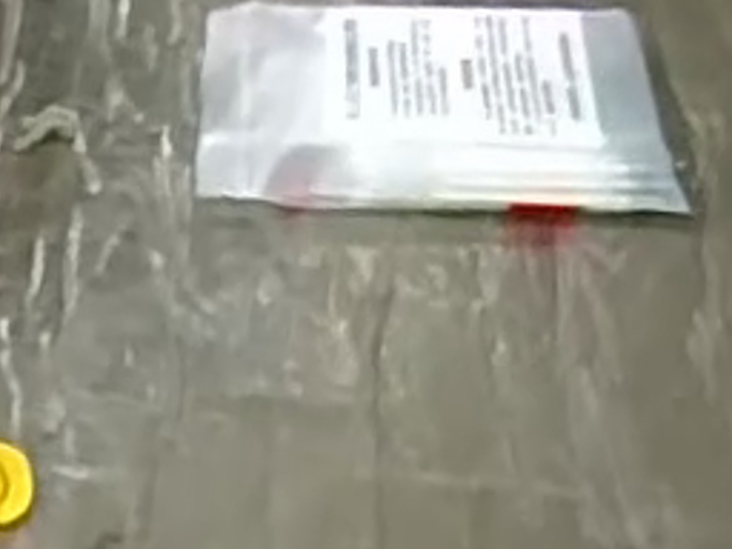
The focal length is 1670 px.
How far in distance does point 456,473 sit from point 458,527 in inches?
0.84

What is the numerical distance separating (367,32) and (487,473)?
0.645ft

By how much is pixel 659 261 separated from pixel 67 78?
236 mm

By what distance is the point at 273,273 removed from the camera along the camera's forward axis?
1.915ft

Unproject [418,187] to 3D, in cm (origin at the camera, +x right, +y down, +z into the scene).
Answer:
(1.9, -3.1, 59.9)

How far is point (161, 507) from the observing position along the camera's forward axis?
51.0cm

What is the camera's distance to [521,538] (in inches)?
19.94

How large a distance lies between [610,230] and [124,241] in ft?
0.573

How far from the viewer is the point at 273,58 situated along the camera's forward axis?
632 millimetres

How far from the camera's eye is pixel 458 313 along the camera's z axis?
1.881ft

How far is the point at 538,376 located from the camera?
0.553 meters

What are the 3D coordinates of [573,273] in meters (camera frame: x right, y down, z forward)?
(0.073, 0.000, 0.589)

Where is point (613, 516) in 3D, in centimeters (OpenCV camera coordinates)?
(7.7, 7.5, 51.4)

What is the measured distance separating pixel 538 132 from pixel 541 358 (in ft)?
0.310

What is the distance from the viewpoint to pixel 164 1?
687 millimetres

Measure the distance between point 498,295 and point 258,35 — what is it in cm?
14.6

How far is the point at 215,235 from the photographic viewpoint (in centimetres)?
59.4

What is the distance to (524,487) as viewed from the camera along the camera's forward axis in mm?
521
